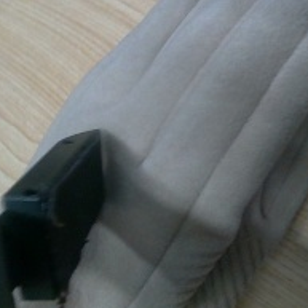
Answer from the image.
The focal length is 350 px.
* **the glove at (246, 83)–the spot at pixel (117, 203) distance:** 4.5 centimetres
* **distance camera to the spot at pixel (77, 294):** 9.1 centimetres
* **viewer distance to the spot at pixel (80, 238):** 8.2 centimetres
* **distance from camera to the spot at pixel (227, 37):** 8.7 centimetres
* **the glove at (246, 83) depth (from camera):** 8.0 centimetres
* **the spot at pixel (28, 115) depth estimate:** 17.1 centimetres
